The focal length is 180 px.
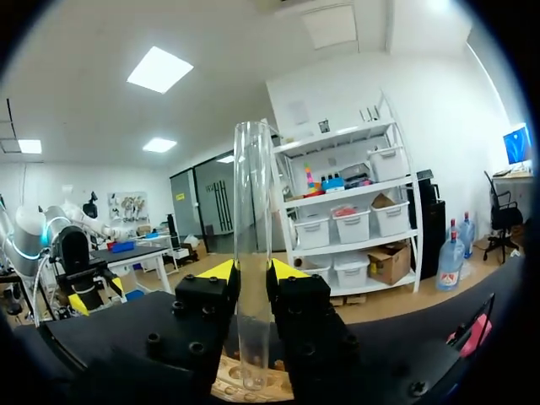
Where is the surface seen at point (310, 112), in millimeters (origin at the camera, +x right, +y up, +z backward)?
(567, 914, -1742)

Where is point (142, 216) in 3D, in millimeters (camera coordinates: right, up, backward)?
(-3017, -524, -3887)

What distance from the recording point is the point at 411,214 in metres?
1.189

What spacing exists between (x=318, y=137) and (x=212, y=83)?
5.426 feet

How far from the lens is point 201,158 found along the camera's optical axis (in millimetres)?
4187

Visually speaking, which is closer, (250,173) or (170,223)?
(250,173)

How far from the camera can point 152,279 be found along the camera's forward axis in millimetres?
2562

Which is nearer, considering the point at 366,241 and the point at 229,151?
the point at 366,241

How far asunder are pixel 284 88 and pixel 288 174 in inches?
43.09

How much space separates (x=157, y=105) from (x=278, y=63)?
185.4cm

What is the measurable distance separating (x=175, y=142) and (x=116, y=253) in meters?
2.873

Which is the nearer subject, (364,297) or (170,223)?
(364,297)

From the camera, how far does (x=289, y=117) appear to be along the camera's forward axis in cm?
185.0

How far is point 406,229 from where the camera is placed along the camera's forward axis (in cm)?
99.7

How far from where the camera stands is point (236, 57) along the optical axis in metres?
1.597

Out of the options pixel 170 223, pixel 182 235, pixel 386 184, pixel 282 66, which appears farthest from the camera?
pixel 182 235

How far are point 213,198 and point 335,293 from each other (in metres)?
3.326

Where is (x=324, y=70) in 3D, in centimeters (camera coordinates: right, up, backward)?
(78.4, 150.9, -164.3)

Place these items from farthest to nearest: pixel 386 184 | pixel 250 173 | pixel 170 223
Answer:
pixel 170 223 → pixel 386 184 → pixel 250 173

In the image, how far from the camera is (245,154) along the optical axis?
0.342 ft

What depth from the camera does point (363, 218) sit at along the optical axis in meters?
1.149

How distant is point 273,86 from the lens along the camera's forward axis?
1.942m

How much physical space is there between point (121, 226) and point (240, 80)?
406.4cm
